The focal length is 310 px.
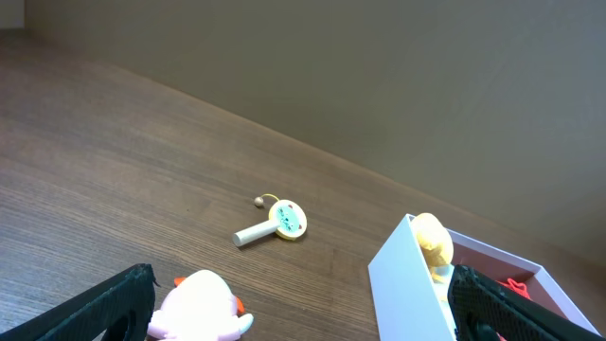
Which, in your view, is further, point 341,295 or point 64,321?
point 341,295

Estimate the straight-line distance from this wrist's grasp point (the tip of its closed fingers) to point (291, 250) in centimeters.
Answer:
26.4

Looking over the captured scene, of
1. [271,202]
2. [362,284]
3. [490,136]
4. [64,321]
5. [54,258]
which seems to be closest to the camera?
[64,321]

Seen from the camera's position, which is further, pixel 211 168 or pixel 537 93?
pixel 537 93

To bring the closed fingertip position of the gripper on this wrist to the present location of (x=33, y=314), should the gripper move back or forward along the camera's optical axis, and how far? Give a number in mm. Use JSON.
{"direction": "forward", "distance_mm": 108}

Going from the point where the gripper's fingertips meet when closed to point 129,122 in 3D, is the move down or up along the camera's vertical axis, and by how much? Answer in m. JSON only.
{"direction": "up", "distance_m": 0.103}

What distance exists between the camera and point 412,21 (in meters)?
0.502

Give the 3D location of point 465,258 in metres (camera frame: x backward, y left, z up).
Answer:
(-0.360, -0.190, -0.102)

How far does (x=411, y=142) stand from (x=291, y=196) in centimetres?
29.5

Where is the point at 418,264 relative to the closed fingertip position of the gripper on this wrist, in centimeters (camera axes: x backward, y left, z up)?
(-19.3, -10.8, -5.4)

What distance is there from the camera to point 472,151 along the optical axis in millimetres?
602

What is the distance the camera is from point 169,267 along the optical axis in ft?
0.893

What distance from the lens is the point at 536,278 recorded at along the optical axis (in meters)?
0.362

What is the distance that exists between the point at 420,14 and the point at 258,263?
0.460 meters

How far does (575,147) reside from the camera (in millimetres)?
581

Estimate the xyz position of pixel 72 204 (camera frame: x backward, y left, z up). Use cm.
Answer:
(-28.7, 21.9, -3.1)

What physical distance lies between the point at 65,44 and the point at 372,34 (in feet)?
1.838

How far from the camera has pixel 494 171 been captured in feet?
2.033

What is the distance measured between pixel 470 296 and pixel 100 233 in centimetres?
29.7

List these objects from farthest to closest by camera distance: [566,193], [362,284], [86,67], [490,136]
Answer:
[566,193]
[490,136]
[86,67]
[362,284]

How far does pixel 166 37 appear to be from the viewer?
54.7cm

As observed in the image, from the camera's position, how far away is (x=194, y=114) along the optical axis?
540mm

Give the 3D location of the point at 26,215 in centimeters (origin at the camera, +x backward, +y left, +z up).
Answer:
(-25.9, 23.7, -3.8)

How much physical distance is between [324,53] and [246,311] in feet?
1.424

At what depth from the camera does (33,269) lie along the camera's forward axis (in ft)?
0.743

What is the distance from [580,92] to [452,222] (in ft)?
1.034

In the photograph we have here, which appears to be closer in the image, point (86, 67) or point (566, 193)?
point (86, 67)
